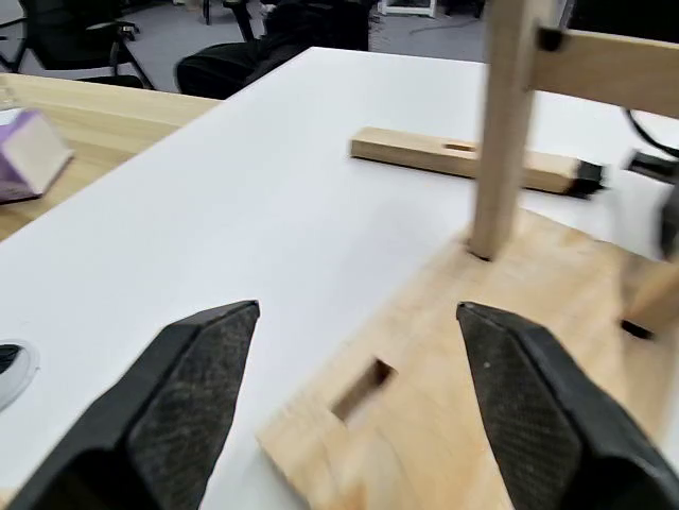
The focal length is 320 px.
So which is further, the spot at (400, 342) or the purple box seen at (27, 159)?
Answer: The purple box seen at (27, 159)
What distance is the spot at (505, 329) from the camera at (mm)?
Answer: 72mm
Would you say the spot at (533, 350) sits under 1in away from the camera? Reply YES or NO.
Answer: NO
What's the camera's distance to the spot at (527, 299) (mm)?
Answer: 190mm
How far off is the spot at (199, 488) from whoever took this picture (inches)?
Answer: 2.7in
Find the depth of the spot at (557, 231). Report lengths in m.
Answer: 0.225m
